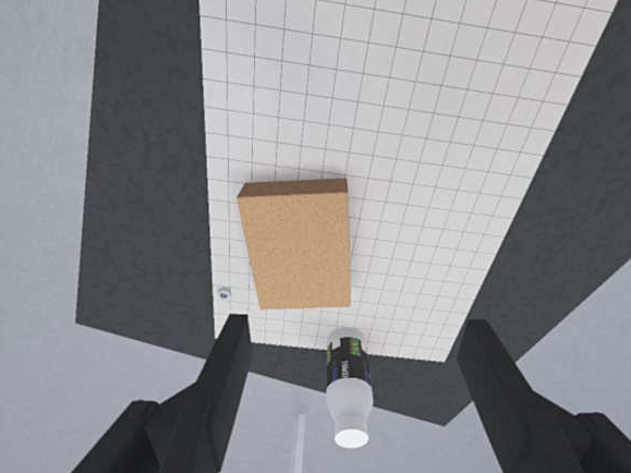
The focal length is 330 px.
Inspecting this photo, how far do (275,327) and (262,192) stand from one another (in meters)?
0.185

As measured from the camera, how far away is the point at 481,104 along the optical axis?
0.256 metres

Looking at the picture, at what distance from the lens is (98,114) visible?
0.910ft

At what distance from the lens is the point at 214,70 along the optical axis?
0.830ft

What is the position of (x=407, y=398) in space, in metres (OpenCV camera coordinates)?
(0.129, 0.226, 0.461)

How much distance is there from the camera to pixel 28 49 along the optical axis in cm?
106.4

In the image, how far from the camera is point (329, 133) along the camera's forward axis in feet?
0.898

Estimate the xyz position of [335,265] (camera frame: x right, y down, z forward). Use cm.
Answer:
(1.8, 2.7, 30.3)

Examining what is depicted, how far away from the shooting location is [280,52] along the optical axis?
24.5 centimetres

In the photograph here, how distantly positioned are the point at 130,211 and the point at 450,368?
1.367 ft

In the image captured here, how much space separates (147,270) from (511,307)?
40.4 cm

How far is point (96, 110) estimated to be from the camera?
27.6 cm

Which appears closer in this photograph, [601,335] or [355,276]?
[355,276]

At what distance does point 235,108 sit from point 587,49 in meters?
0.268

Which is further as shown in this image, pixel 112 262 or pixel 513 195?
pixel 112 262

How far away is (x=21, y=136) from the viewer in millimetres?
1213

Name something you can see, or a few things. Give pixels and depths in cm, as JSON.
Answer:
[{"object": "nut", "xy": [223, 295], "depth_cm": 36.7}, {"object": "box", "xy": [298, 242], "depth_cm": 29.2}, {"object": "bottle", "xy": [349, 385], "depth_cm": 32.4}]

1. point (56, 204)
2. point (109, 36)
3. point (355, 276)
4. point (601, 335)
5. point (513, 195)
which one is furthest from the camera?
point (601, 335)
